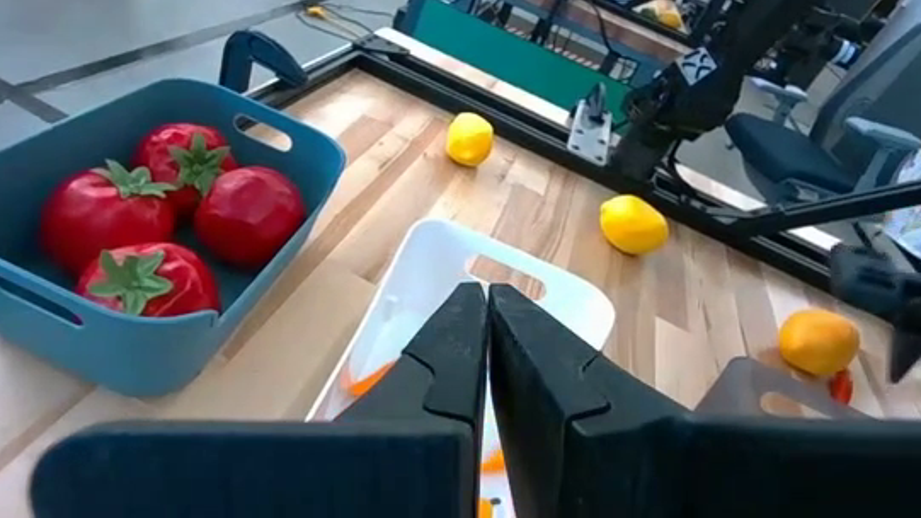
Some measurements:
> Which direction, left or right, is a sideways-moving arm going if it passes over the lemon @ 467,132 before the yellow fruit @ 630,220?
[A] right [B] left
[A] right
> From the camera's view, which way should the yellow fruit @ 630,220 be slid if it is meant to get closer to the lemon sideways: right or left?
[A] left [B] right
[A] left
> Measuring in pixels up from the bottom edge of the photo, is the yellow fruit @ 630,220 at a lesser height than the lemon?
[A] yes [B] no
[A] yes
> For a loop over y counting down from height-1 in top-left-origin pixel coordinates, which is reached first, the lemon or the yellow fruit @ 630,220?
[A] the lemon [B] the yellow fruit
[B] the yellow fruit
